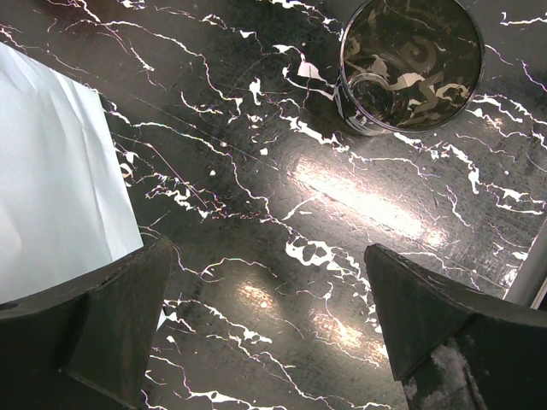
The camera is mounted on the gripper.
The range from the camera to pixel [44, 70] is 8.4 in.
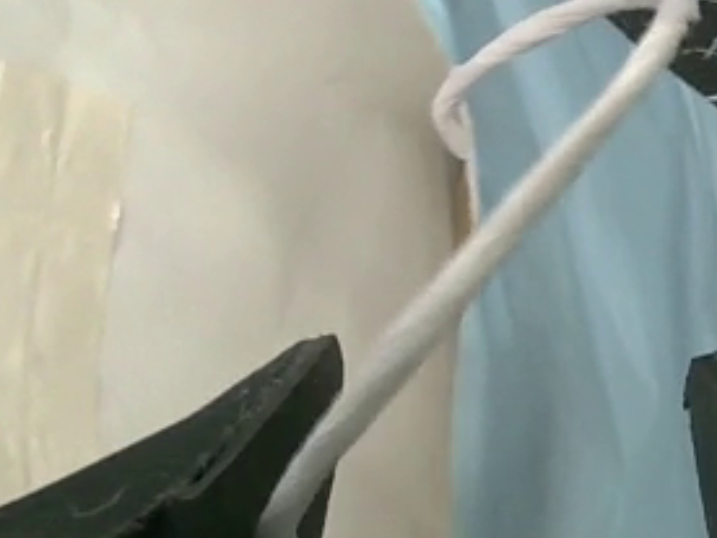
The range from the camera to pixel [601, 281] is 9.1 in.
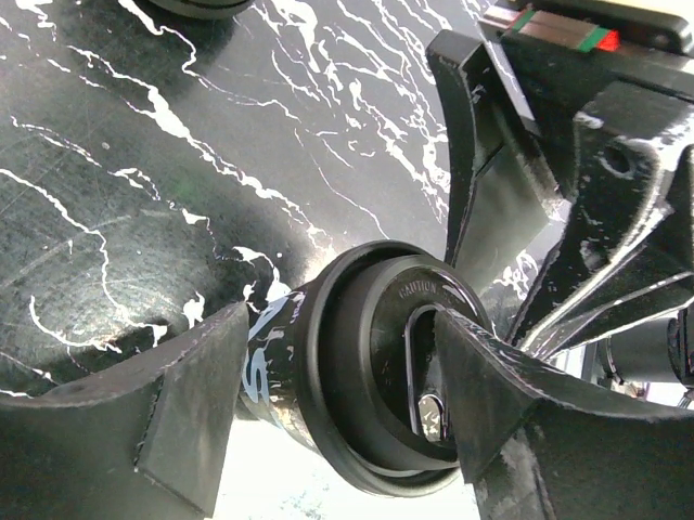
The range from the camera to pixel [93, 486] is 2.4 in.
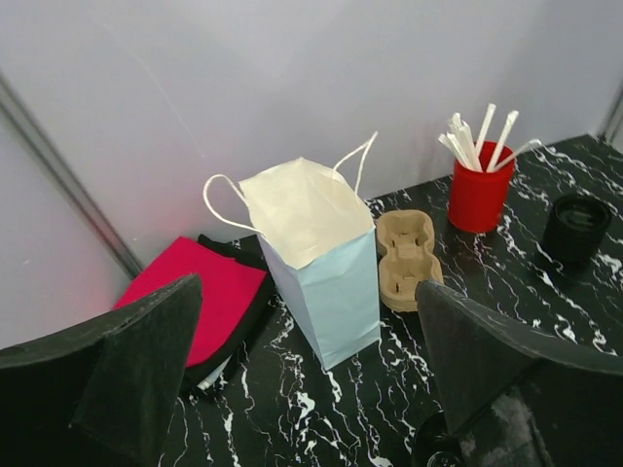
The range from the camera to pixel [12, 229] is 19.9 in.
